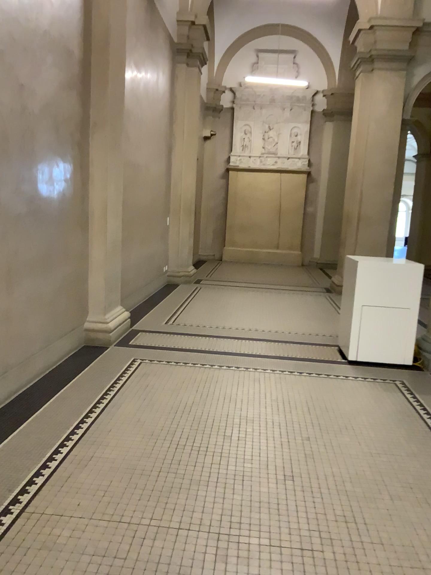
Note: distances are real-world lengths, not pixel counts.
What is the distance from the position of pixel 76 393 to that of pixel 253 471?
1573mm

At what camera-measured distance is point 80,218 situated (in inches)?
178

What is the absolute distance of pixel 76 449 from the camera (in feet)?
8.95

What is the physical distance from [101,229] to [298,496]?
3.32 meters

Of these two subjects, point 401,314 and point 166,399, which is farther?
point 401,314

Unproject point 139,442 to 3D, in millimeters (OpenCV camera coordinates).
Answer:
(-457, 927, 2838)

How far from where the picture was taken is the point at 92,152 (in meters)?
4.60

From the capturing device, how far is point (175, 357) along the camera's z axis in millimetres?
4477

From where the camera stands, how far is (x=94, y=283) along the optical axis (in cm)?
483

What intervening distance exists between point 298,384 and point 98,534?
90.3 inches

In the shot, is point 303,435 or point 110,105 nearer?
point 303,435

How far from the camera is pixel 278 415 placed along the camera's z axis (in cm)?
333

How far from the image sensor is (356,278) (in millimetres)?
4582

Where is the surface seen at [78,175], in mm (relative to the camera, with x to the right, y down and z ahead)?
(-1259, -1009, 4379)

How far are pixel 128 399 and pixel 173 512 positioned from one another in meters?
1.35

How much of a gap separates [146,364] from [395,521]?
252cm

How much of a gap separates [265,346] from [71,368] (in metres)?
1.90

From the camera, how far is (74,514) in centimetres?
216

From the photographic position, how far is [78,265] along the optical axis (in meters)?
4.55

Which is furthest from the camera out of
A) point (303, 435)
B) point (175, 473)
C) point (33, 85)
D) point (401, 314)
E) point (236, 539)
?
point (401, 314)

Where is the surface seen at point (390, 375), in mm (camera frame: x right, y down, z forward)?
(1567, 803, 4316)

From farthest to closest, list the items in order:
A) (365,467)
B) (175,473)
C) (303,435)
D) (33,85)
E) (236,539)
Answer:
(33,85)
(303,435)
(365,467)
(175,473)
(236,539)

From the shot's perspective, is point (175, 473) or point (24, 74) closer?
point (175, 473)
